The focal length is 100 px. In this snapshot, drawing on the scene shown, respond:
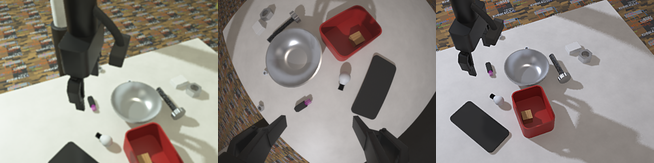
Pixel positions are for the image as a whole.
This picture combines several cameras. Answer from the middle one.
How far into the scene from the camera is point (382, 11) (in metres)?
0.223

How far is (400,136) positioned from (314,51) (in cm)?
50.8

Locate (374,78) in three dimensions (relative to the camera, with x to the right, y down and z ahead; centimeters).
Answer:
(11.6, -0.8, 23.0)

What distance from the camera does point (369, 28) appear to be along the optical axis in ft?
0.708

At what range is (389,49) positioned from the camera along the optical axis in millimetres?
231

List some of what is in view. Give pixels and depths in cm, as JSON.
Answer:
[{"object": "nut", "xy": [266, 73], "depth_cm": 24.2}, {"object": "plug", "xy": [302, 105], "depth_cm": 23.7}, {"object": "bin", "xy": [347, 27], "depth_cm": 23.0}, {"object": "phone", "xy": [374, 88], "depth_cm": 23.2}, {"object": "cube", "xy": [356, 39], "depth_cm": 20.6}, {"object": "bowl", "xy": [293, 57], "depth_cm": 23.9}]

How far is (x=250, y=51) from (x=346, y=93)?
12.25 inches

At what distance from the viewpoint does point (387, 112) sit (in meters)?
0.242

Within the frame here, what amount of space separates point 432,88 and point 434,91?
0.82 inches

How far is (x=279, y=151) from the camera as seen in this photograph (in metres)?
1.004

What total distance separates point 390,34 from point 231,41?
0.547 metres

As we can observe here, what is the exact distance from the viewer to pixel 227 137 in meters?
1.067

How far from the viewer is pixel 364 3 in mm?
225

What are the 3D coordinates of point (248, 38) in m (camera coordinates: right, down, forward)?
(-0.259, -0.141, 0.245)

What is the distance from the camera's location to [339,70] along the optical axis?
0.789ft

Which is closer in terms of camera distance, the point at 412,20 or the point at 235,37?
the point at 412,20
